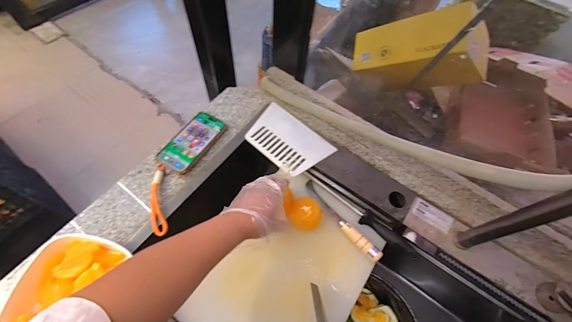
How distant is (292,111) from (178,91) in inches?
54.52

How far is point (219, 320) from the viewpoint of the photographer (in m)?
0.43

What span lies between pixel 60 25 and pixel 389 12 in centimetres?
235.0

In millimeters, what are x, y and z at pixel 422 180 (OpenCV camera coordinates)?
(284, 40, 572)

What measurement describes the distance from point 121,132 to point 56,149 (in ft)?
1.07

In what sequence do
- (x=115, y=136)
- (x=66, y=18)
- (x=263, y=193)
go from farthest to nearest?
(x=66, y=18) → (x=115, y=136) → (x=263, y=193)

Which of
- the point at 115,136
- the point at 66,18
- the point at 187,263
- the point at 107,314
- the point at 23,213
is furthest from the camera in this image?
the point at 66,18

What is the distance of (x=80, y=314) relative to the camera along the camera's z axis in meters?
0.23

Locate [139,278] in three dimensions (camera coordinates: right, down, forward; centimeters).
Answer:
(-14.5, 11.6, 27.3)

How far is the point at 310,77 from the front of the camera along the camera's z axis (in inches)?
59.66

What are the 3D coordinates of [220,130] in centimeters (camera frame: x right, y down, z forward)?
(-14.1, -6.7, 59.7)

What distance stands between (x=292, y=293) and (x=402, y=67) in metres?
0.66

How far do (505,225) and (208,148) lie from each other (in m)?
0.52

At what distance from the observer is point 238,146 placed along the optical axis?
0.59m

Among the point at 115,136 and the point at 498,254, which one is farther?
the point at 115,136

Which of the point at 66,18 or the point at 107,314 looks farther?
the point at 66,18

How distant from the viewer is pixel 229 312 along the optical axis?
1.451ft

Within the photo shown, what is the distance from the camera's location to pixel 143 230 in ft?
1.63

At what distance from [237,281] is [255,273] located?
0.03 metres

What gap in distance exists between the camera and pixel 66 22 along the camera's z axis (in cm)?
211.3

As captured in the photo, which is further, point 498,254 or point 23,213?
point 23,213

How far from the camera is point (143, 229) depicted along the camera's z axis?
49.8cm

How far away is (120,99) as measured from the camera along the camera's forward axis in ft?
5.58
